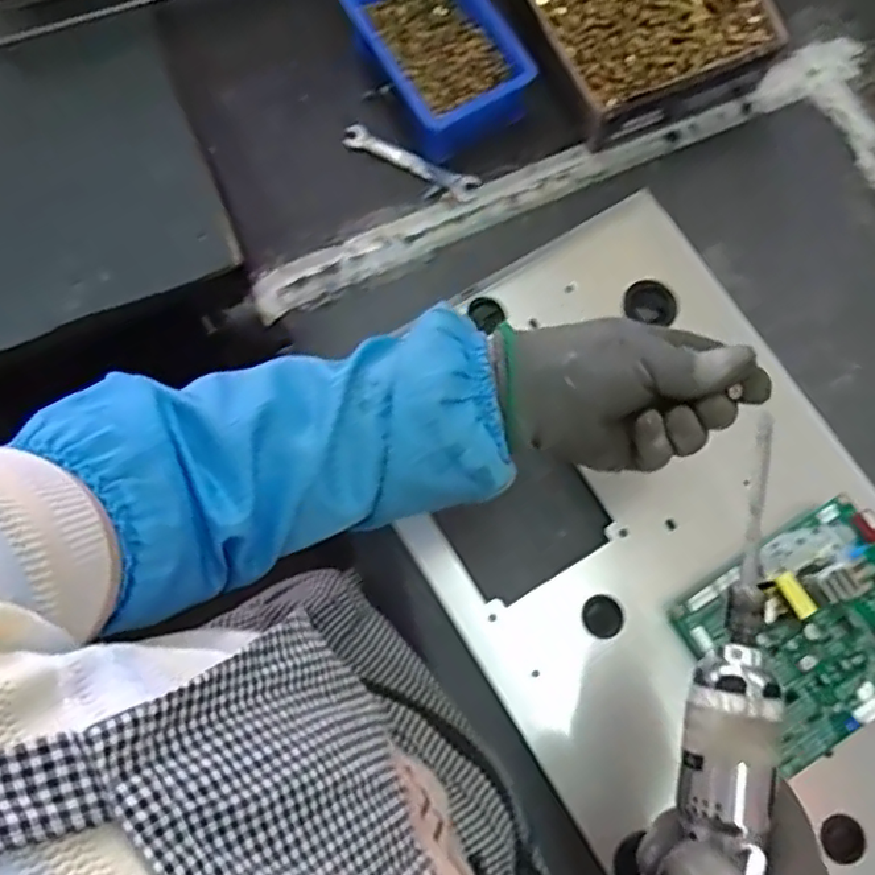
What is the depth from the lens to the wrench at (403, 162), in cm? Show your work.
Edge pixels: (341, 137), (472, 196)
Real span across the line of sight ≈ 11.7 cm
Apparent span = √((472 - 341)² + (196 - 137)²) = 144 px
Focal length ≈ 760 px
Depth = focal length × real span / apparent span = 760 × 11.7 / 144 = 61.8 cm
